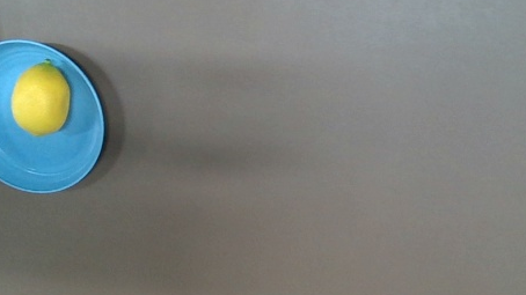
Q: How far does the blue plate located at (45, 161) sit from the lemon located at (39, 97)?
A: About 11.1 centimeters.
Q: Any idea how wide the lemon is?
A: About 7.6 centimeters.
Q: In this picture, how far from the camera is the lemon?
A: About 51.6 centimeters.
